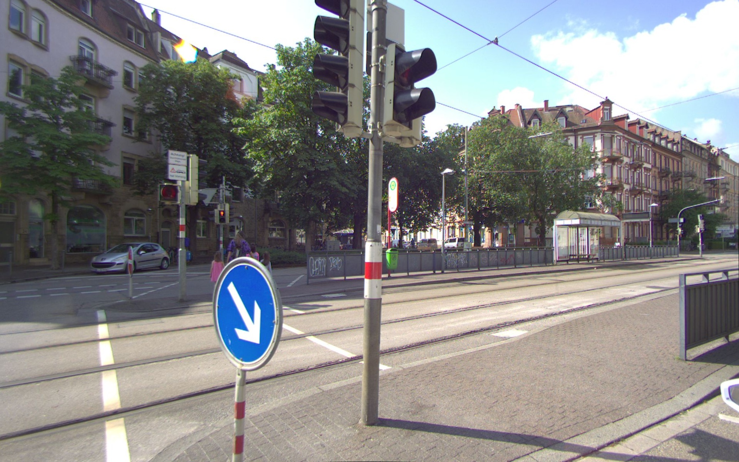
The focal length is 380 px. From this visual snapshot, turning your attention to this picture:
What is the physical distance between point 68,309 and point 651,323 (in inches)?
414

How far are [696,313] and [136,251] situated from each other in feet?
68.6

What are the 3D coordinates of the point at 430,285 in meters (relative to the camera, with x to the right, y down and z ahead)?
(1.78, 1.51, 11.63)

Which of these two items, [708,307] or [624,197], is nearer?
[708,307]

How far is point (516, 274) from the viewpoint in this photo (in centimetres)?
1488

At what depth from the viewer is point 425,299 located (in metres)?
8.81

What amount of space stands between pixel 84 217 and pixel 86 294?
2196cm

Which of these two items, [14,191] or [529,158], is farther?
[529,158]

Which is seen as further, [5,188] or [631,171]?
[631,171]

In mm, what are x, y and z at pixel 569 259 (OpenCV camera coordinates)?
(11821, 1468, 22679)

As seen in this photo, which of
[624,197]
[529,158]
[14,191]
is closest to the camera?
[14,191]

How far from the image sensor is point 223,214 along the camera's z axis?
16.5m

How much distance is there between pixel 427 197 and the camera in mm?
33215

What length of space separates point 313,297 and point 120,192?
25.1 meters

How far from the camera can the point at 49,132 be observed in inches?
677

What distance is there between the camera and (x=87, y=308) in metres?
7.68

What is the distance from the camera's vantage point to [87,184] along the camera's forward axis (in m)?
23.9

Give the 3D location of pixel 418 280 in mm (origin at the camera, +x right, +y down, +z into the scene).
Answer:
(1494, 1445, 12332)

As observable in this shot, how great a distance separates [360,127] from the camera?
287cm

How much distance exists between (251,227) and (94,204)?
48.5ft

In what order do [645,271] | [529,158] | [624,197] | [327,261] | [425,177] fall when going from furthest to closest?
[624,197], [529,158], [425,177], [645,271], [327,261]

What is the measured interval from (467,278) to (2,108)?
70.6 ft

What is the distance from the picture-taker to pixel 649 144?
195 feet
